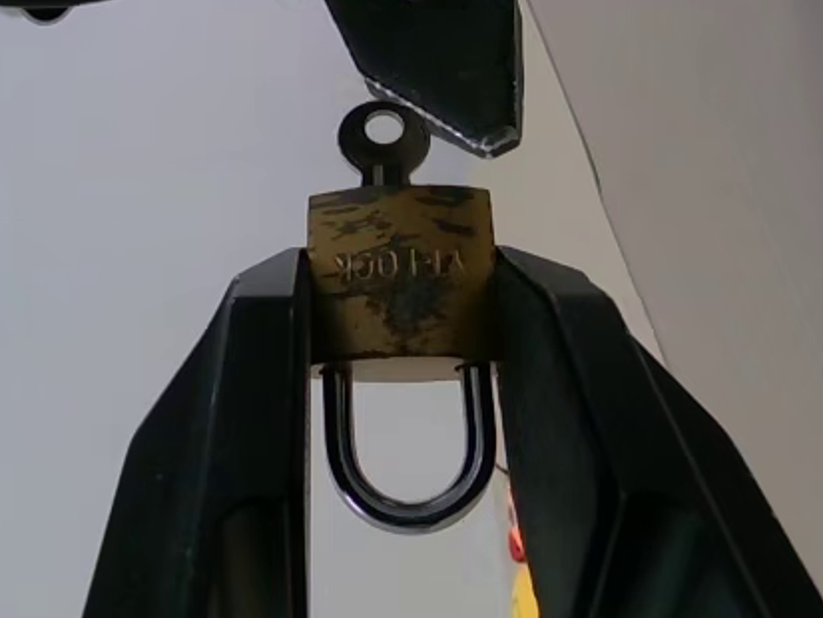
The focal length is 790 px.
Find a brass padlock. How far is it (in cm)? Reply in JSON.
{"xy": [399, 252], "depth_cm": 9.2}
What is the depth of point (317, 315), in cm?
9.2
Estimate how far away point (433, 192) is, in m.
0.10
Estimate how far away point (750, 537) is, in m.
0.06
